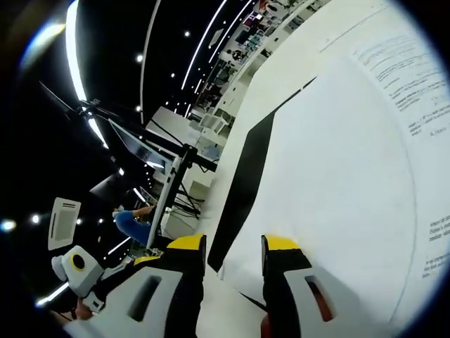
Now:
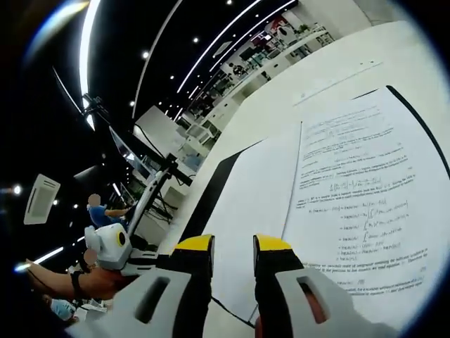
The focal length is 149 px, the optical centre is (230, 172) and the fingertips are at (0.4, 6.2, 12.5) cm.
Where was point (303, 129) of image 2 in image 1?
[354, 57]
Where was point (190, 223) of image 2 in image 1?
[226, 212]
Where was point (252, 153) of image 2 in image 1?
[293, 102]
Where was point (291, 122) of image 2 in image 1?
[325, 64]
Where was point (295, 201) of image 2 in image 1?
[405, 127]
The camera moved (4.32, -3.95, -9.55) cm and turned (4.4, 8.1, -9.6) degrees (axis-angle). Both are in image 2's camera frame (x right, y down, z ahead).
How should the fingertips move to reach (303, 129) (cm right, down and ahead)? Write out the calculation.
Same point in image 1: (354, 57)
Lens distortion: too large to triangulate
Depth by eye ≈ 22.3 cm
Right of the camera ≈ 12.3 cm
Down from the camera ≈ -7.3 cm
From the fingertips = (right, down, depth) − fingertips = (12.3, -7.3, 22.3) − (0.4, 6.2, 12.5) = (11.9, -13.5, 9.8) cm
If I closed now, would that point be between the fingertips? no
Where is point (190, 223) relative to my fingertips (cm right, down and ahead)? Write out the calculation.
Same point in image 1: (226, 212)
Lens distortion: small
Corrected for the turn = (226, 212) rotated by (-4.4, -8.1, 9.6) degrees = (196, 222)
Shift in x = 196 − 190 = 6 px, too small to triangulate
Depth by eye ≈ 35.0 cm
Right of the camera ≈ -10.1 cm
Down from the camera ≈ 12.9 cm
From the fingertips = (right, down, depth) − fingertips = (-10.1, 12.9, 35.0) − (0.4, 6.2, 12.5) = (-10.5, 6.7, 22.5) cm
If I closed now, would that point be between the fingertips? no
